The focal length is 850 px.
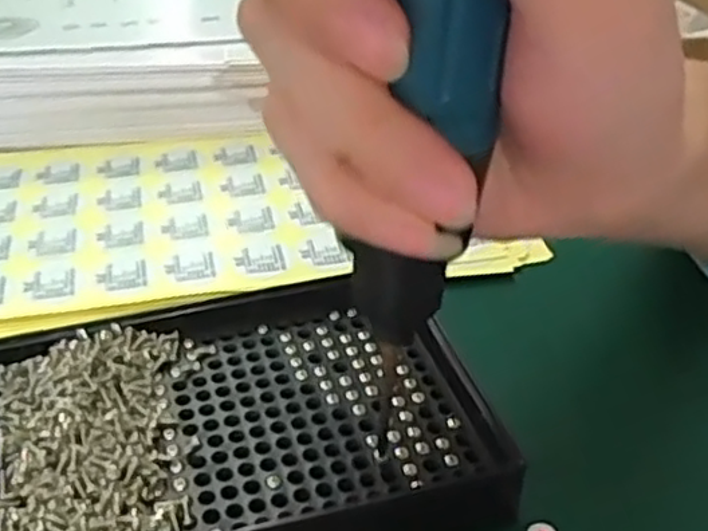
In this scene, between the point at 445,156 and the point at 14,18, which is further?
the point at 14,18

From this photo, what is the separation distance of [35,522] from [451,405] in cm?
12.0

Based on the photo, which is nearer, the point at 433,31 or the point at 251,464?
the point at 433,31

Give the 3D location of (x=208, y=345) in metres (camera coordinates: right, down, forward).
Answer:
(-0.047, 0.026, 0.267)

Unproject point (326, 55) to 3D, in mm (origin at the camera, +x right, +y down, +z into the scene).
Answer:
(-5, -37, 150)

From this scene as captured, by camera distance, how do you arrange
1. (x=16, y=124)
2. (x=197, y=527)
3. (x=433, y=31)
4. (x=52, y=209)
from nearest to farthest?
(x=433, y=31), (x=197, y=527), (x=52, y=209), (x=16, y=124)

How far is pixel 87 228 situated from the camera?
332 mm

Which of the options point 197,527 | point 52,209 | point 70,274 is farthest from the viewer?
point 52,209

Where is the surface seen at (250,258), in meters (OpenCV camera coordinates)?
(-0.040, -0.003, 0.320)

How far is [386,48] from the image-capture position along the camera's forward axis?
149 millimetres

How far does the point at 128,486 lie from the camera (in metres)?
0.22

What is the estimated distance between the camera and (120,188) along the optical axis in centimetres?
35.6

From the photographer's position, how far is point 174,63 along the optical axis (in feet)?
1.23

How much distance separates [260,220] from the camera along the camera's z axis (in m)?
0.34

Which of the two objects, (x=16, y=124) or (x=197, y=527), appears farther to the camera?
(x=16, y=124)

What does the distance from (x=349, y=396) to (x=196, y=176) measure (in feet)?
0.50

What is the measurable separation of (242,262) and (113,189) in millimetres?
77

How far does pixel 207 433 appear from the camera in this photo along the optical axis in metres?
0.24

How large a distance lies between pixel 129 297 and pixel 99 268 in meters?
0.02

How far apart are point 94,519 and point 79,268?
12.8 centimetres

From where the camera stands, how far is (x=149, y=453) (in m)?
0.23

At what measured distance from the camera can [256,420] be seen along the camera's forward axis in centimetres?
24.2

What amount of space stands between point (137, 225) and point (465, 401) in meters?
0.15
